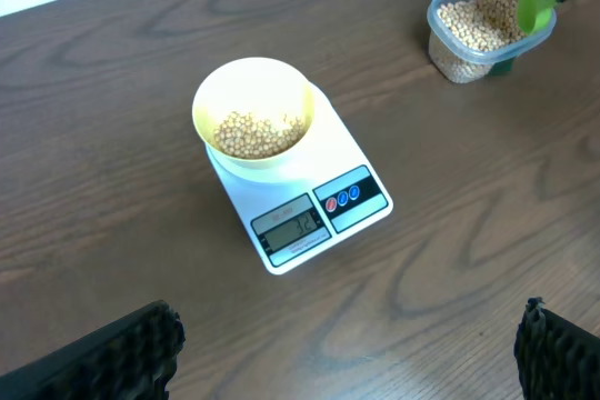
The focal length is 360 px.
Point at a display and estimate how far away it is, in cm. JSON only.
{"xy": [299, 226], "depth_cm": 37.5}
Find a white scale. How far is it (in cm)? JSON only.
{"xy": [323, 199], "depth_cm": 38.7}
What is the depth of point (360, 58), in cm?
49.2
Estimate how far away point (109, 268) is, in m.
0.357
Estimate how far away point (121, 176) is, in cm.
39.4
